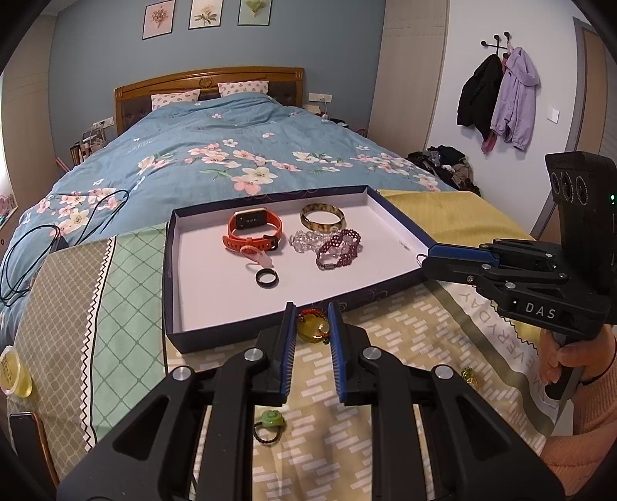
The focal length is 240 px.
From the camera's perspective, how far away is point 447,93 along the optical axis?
54.74 inches

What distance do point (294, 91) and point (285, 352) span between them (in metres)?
2.346

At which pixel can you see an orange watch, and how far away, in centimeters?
[253, 227], 29.9 centimeters

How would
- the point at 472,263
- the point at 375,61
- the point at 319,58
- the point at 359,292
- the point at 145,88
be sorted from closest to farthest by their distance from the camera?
the point at 472,263
the point at 359,292
the point at 145,88
the point at 319,58
the point at 375,61

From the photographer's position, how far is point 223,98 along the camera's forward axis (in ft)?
5.044

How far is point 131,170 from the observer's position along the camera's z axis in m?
0.642

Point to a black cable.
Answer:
[35,239]

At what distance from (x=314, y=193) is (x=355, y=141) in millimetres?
919

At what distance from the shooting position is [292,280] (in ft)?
0.784

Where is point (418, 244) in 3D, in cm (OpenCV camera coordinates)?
(14.3, -0.5, 29.3)

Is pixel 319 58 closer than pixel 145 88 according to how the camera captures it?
No

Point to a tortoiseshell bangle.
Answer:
(322, 216)

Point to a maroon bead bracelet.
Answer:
[339, 247]

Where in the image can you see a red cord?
[313, 328]

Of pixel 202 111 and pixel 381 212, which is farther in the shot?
pixel 202 111

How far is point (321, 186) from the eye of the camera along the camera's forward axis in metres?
0.577

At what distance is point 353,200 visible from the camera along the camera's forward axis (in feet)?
1.219

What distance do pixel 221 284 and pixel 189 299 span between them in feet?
0.119

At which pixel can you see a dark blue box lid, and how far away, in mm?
(170, 270), 200 mm

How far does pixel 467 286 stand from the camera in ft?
0.828

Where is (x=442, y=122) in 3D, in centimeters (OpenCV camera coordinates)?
(109.2, -104.7, 155.5)

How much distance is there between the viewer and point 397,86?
1.855 meters

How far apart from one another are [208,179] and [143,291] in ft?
1.223
